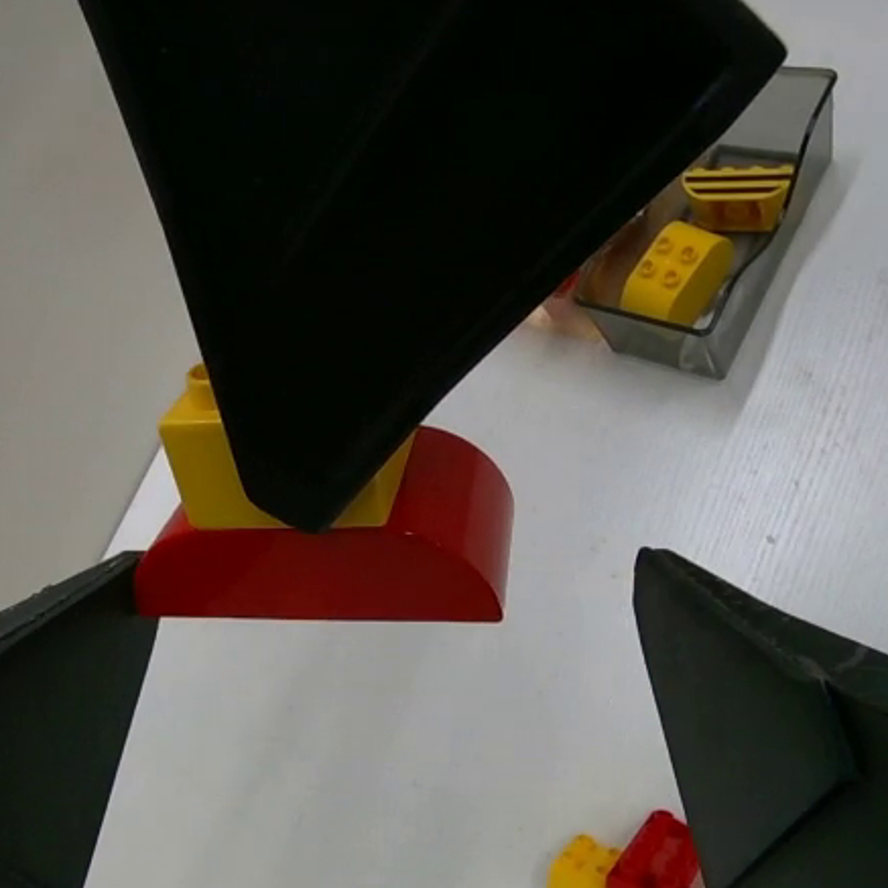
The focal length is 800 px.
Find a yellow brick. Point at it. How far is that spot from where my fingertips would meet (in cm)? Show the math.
Where the fingertips would meet: pixel (391, 567), depth ≈ 14.9 cm
Yellow brick: pixel (681, 275), depth ≈ 43.4 cm
Ahead = object depth - fingertip depth = 43.4 - 14.9 = 28.5 cm
Right of the fingertips ≈ 14.8 cm
Down from the fingertips ≈ -12.9 cm
Total distance = √(ahead² + right² + down²) = √(28.5² + 14.8² + (-12.9)²) = 34.6 cm
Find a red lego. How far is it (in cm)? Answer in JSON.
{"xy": [653, 876], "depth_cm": 34.1}
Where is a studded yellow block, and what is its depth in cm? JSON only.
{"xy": [194, 433], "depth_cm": 10.9}
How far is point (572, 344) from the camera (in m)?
0.50
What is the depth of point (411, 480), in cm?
12.8
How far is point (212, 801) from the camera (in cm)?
51.1
